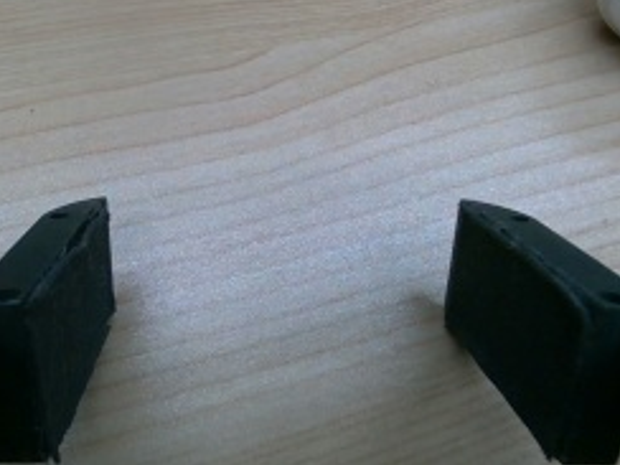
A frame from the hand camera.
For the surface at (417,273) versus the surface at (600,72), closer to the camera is the surface at (417,273).
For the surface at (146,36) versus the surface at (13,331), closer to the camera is the surface at (13,331).
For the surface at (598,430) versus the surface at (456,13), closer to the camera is the surface at (598,430).
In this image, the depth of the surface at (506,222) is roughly 8.4 centimetres.
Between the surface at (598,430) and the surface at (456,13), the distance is 11.9 centimetres.
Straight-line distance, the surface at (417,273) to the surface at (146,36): 9.0 centimetres.
